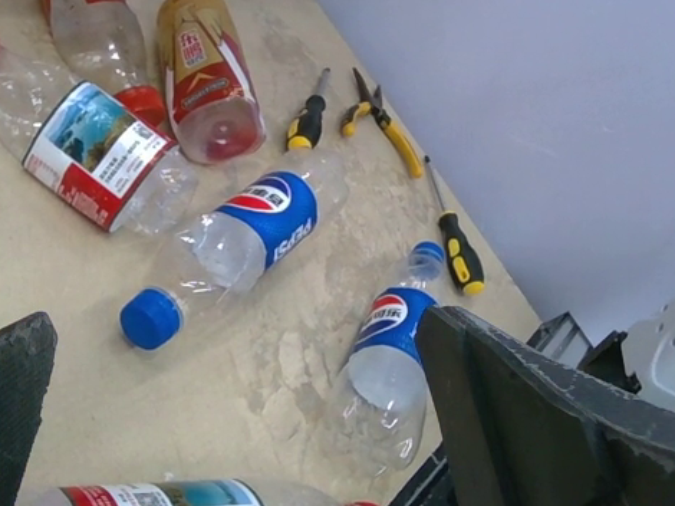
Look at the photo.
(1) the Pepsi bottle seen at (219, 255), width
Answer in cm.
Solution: roughly 5cm
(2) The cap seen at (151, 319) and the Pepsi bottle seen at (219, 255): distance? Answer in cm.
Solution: Approximately 6cm.
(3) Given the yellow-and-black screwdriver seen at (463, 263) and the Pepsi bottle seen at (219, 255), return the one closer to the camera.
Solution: The Pepsi bottle is closer to the camera.
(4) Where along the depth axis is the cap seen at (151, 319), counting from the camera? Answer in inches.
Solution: About 13in from the camera.
